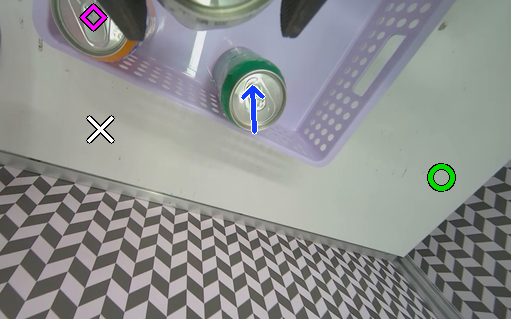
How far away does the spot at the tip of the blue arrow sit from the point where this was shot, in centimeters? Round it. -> Approximately 21 cm
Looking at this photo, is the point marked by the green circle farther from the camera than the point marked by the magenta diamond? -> Yes
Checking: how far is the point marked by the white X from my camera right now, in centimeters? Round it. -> Approximately 31 cm
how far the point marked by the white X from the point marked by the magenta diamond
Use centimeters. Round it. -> Approximately 20 cm
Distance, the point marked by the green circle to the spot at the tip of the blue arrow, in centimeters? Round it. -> Approximately 47 cm
